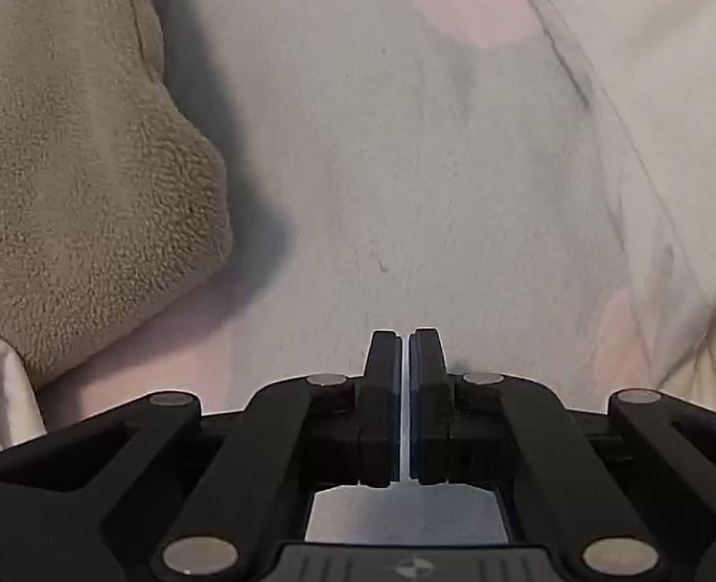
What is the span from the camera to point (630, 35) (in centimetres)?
20.4

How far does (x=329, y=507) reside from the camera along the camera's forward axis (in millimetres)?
196

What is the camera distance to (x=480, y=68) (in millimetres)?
220

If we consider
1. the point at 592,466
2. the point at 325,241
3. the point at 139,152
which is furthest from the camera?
the point at 325,241

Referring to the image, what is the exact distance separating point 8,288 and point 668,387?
0.629ft

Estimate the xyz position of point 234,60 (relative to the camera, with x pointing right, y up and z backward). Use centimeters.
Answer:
(-4.8, 8.6, -25.8)

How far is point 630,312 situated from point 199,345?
131 mm

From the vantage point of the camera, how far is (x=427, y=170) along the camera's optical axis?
0.708 ft

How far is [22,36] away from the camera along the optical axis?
21.0 cm

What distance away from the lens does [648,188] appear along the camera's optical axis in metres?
0.188

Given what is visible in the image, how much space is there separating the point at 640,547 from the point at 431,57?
195 mm

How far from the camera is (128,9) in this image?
198 mm

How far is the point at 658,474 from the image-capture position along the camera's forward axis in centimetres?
7.9

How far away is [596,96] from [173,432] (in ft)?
0.549

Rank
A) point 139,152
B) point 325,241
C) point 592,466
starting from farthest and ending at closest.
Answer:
point 325,241, point 139,152, point 592,466

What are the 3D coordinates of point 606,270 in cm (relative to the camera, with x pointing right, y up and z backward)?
(6.8, 0.4, -18.7)

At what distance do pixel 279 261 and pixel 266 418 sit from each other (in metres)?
0.133

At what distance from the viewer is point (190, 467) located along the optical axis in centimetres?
9.2

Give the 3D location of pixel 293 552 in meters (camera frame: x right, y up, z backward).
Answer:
(-0.006, -0.025, -0.066)

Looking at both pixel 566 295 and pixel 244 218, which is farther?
pixel 244 218

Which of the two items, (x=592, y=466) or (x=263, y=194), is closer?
(x=592, y=466)

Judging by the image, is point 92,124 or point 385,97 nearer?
point 92,124

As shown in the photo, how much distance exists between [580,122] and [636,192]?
0.029 meters
